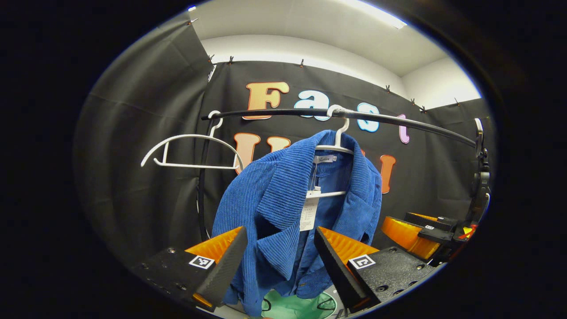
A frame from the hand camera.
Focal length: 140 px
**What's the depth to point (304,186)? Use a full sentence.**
Seen from the camera, point (304,186) lies at a depth of 17.5 cm.

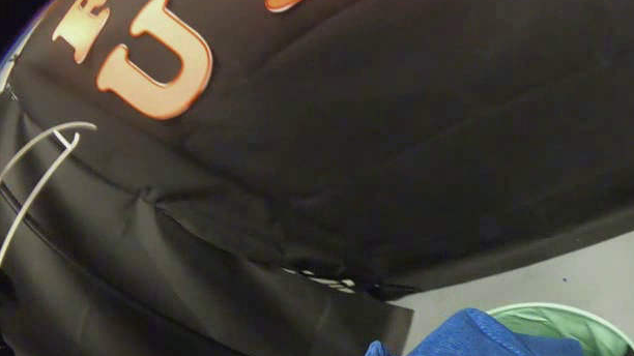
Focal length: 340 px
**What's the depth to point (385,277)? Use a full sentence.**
Seen from the camera, point (385,277) lies at a depth of 110.4 cm.

